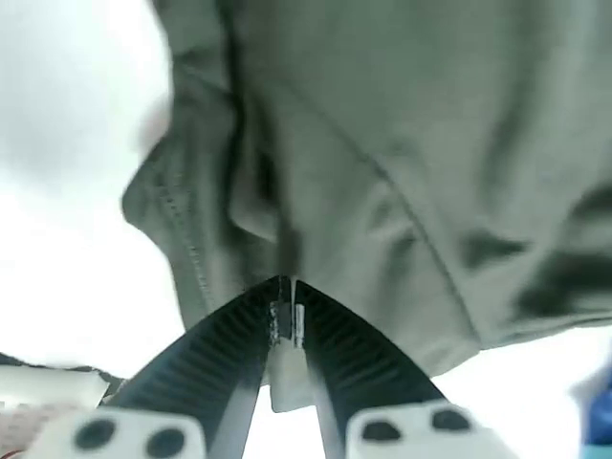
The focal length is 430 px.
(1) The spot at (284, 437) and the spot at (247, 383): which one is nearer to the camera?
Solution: spot at (247, 383)
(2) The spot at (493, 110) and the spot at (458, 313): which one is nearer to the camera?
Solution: spot at (493, 110)
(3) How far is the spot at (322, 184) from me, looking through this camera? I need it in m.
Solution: 0.133
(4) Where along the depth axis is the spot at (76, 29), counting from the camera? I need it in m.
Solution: 0.125
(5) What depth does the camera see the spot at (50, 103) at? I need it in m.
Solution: 0.136
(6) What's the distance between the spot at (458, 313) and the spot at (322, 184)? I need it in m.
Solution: 0.067
